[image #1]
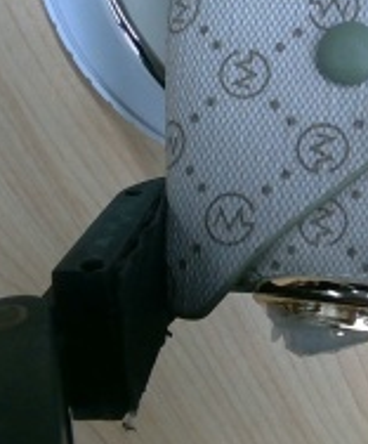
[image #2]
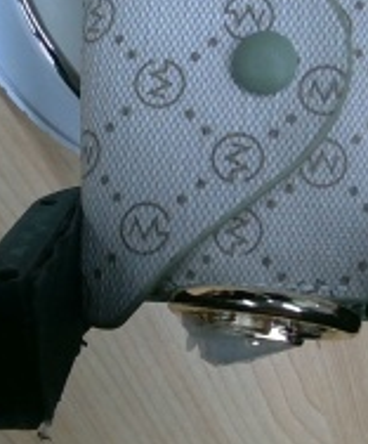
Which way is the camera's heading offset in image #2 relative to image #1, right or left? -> right
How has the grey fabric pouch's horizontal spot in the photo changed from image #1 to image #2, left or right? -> left
